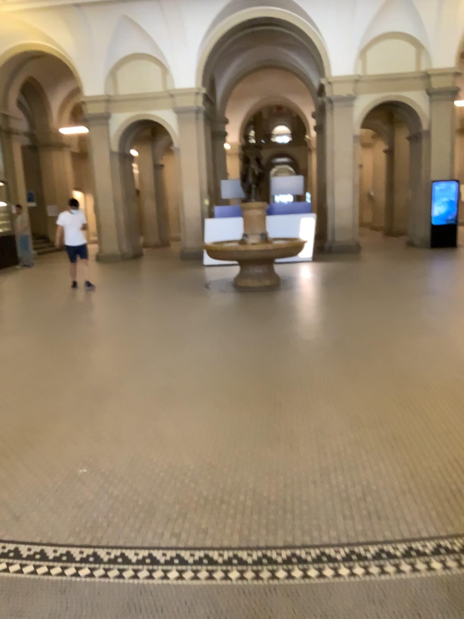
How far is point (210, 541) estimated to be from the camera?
7.49 feet

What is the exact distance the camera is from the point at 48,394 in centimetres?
425

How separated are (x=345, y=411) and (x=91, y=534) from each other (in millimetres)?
1931

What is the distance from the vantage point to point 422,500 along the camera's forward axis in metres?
2.52

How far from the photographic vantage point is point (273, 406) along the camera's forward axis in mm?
3795

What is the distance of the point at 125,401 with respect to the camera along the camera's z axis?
158 inches

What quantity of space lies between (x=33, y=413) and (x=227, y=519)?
6.70ft

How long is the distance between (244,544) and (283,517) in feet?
0.86

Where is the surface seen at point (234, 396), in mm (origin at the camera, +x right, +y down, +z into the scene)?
(11, 685, 4020)

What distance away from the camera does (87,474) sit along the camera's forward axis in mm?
2938

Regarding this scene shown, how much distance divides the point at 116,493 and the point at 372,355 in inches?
115

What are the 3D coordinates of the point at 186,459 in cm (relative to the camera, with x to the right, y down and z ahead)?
(-27, 89, 306)

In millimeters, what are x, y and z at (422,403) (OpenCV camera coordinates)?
(1345, 680, 3691)

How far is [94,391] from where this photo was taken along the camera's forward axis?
4258 mm

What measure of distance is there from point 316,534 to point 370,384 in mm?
2004

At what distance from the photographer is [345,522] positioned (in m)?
2.38

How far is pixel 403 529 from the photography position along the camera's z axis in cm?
231
